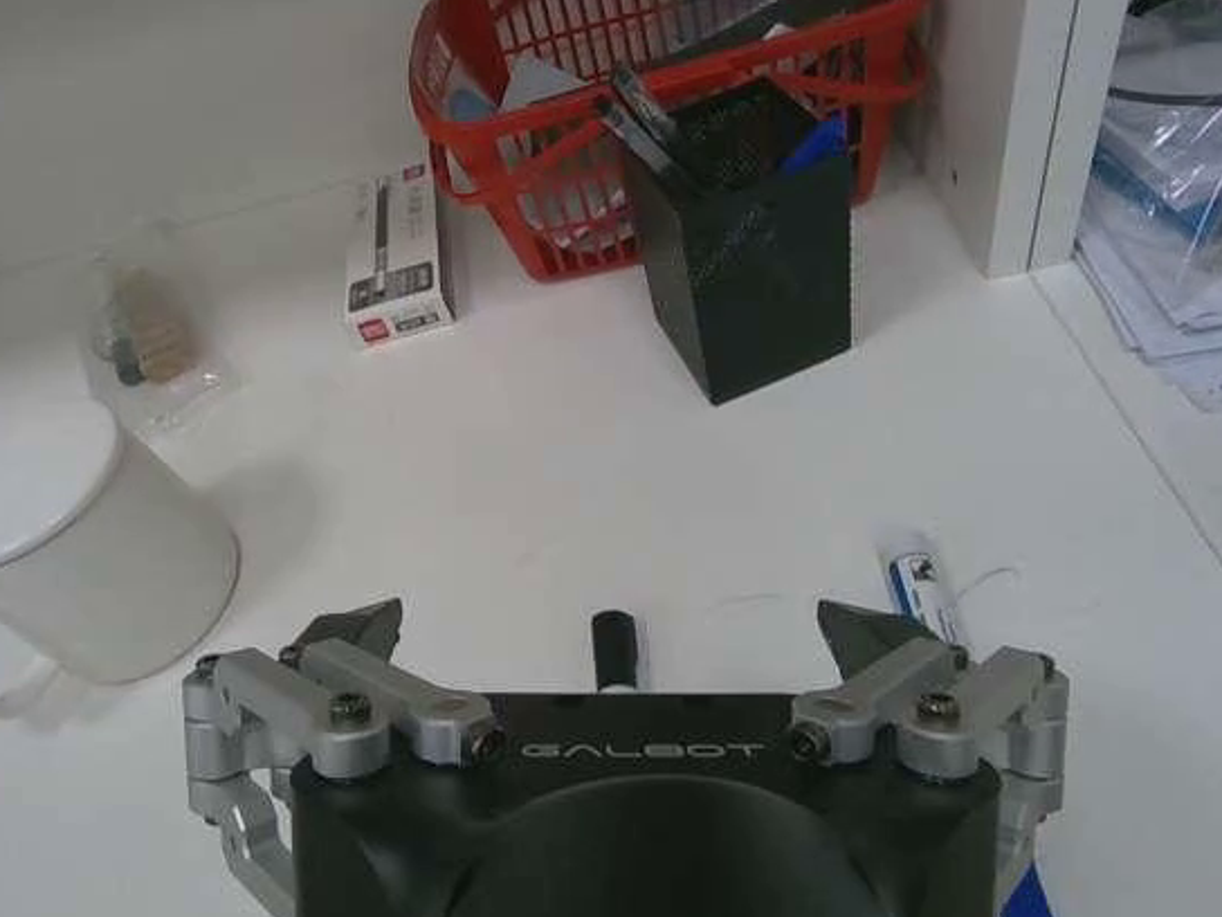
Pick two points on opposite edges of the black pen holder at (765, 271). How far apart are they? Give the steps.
Real size ≈ 12.9 cm
Opposite edges: (707, 97), (799, 372)
Apparent size = √((799 − 707)² + (372 − 97)²) = 290 px
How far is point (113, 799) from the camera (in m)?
0.34
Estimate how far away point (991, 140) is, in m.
0.38
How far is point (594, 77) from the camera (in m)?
0.55
